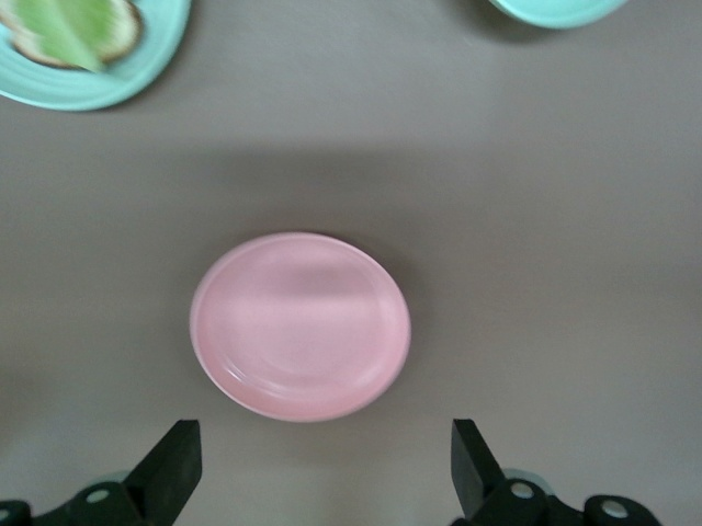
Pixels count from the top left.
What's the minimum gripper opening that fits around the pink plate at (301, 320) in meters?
0.197m
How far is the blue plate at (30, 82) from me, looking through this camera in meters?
0.306m
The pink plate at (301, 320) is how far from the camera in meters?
0.407m
